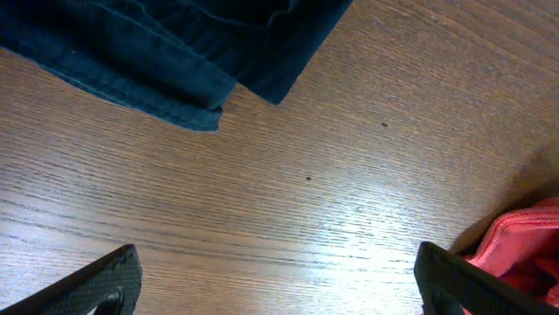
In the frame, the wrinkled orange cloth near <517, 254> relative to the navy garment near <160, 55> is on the right.
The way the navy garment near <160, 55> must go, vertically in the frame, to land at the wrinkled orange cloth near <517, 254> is down.
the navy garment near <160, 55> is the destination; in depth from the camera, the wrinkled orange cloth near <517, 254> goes closer
